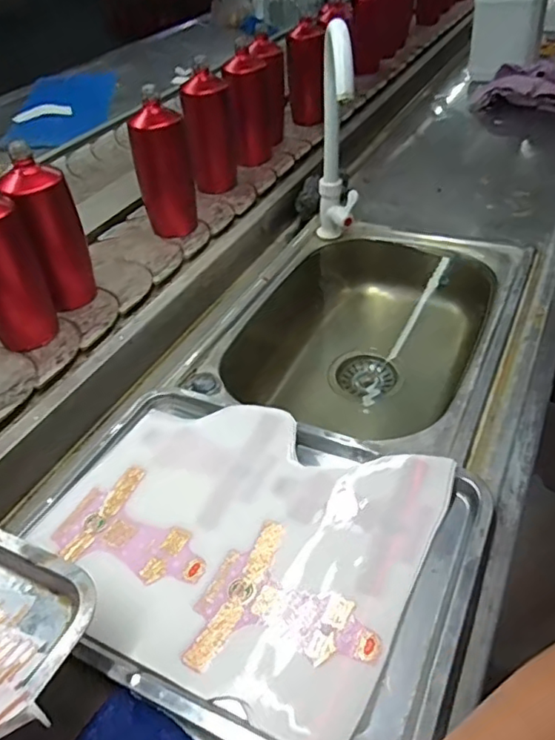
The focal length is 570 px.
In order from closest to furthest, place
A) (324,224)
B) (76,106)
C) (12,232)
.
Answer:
(12,232), (324,224), (76,106)

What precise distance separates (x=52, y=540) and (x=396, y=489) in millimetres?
313

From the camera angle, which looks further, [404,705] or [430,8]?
[430,8]

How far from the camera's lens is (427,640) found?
42.7 centimetres

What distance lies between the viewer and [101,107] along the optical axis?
4.870 feet

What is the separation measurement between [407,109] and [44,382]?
1171mm

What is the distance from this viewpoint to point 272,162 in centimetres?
115.3

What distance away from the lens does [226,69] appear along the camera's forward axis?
1.03 m

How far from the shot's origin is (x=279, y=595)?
1.517ft

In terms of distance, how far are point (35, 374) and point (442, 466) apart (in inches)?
18.33

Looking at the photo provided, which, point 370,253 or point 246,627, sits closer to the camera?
point 246,627

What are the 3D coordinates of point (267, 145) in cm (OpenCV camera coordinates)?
(-1.9, -45.3, 117.4)

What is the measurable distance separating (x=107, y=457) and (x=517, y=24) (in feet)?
4.78

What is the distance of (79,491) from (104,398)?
0.538ft

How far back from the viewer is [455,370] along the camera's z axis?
0.83 meters

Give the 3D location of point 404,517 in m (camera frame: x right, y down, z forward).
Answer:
(0.111, 0.129, 0.503)

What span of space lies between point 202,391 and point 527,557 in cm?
86.5

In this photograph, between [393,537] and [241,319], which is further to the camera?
[241,319]

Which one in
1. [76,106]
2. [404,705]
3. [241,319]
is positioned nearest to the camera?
[404,705]

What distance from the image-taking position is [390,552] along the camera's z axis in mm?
481

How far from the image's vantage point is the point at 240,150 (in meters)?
1.07

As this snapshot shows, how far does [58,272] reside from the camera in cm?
74.3

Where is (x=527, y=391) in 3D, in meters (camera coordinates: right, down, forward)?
(0.271, 0.023, 0.623)
